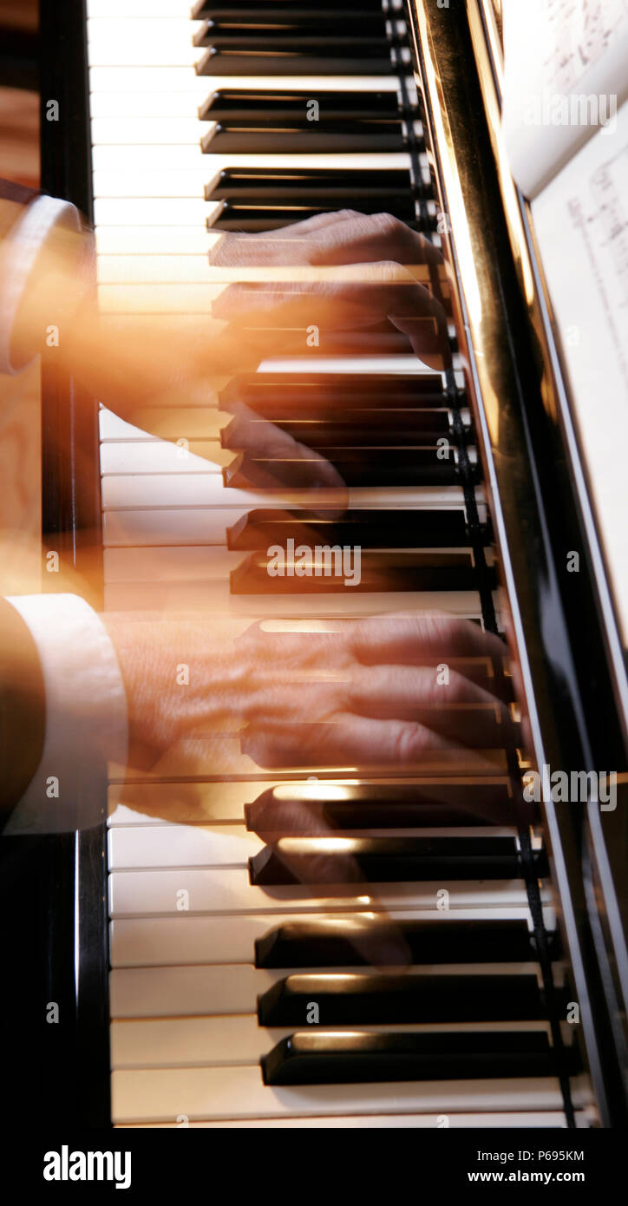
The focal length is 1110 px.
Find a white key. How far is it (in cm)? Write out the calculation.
Position in the image: (383, 1121)
Edges: (116, 1124), (590, 1121)
Size in pixels = √((590 − 116)² + (1124 − 1121)²) = 474 px
Real size ≈ 14.3 cm
Distance = focal length × real size / size in pixels = 1110 × 14.3 / 474 = 33.5 cm
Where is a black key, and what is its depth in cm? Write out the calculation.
Position in the image: (408, 1057)
Edges: (260, 1061), (576, 1054)
Size in pixels = √((576 − 260)² + (1061 − 1054)²) = 316 px
Real size ≈ 9.6 cm
Distance = focal length × real size / size in pixels = 1110 × 9.6 / 316 = 33.7 cm
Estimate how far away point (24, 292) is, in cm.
43.1
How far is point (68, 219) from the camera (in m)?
0.422
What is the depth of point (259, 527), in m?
0.378
